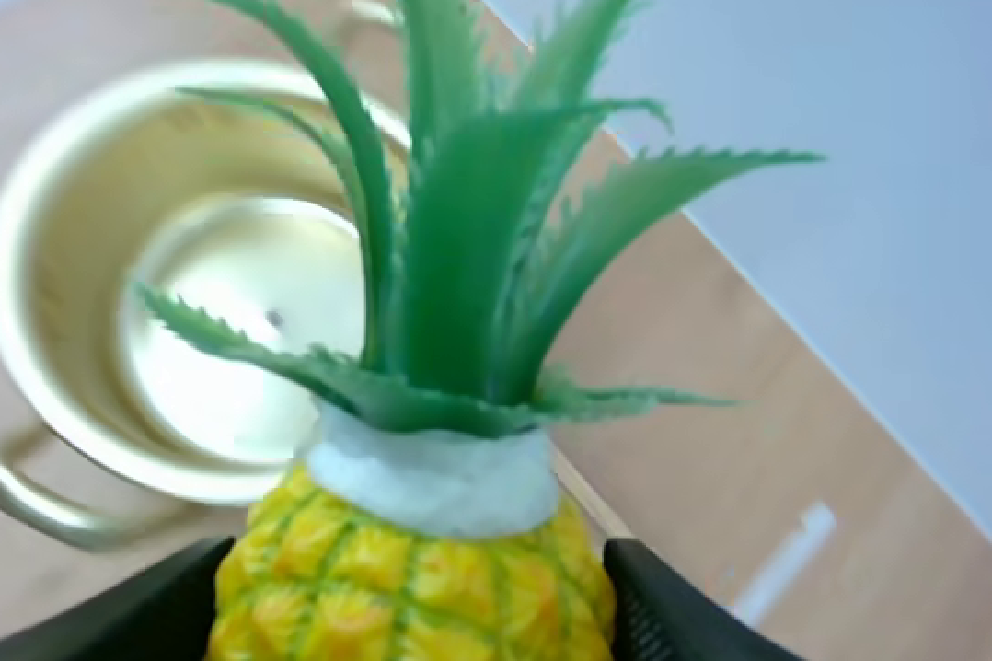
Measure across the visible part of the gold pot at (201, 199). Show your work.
Actual size ≈ 17.2 cm
Edges: (170, 65), (174, 516)
Size in the image = sqrt((174 - 170)^2 + (516 - 65)^2) = 451 px
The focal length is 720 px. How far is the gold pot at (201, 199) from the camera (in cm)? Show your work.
Depth = focal length * actual size / size in the image = 720 * 17.2 / 451 = 27.5 cm
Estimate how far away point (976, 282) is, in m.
0.276
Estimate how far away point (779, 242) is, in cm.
34.0
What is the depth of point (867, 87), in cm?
25.9
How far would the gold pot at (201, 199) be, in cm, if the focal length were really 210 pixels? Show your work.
Depth = focal length * actual size / size in the image = 210 * 17.2 / 451 = 8.0 cm
